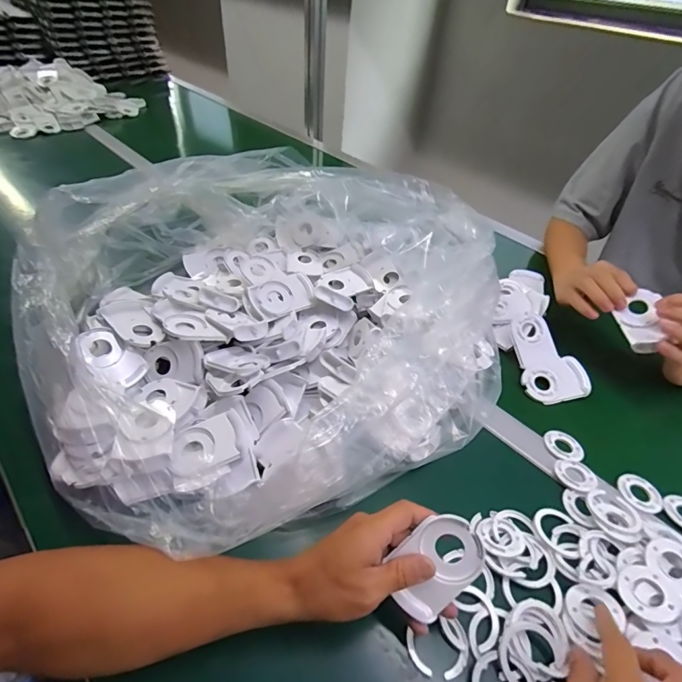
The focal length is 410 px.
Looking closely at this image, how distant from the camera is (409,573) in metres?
0.33

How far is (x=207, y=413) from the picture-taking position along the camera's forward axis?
468 millimetres

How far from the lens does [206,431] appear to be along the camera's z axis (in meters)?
0.45

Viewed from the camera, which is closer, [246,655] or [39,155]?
[246,655]

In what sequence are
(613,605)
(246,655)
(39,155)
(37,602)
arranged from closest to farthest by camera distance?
(37,602) → (246,655) → (613,605) → (39,155)

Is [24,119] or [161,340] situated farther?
[24,119]

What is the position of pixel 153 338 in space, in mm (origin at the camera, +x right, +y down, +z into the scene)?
(-241, -4, 523)

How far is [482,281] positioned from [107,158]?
1.20 meters

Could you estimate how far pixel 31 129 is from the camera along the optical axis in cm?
112.2

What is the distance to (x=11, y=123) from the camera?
113.4 cm

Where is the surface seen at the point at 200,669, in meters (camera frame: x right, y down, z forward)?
(-0.111, 0.258, 0.320)

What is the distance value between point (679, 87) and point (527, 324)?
1.404 feet

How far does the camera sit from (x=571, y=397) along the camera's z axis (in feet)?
1.79

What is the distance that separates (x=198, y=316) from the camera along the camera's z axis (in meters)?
0.56

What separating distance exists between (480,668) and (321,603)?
14.8 centimetres

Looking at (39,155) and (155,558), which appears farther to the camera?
(39,155)

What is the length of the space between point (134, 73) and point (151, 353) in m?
1.65

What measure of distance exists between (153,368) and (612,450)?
0.74m

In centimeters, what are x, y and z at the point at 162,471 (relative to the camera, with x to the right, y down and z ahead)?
(-18.4, 13.4, 41.8)

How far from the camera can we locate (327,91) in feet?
4.11

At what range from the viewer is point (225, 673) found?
320 mm

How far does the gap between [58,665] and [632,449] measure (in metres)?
0.80

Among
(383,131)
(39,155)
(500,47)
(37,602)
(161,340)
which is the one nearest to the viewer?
(37,602)
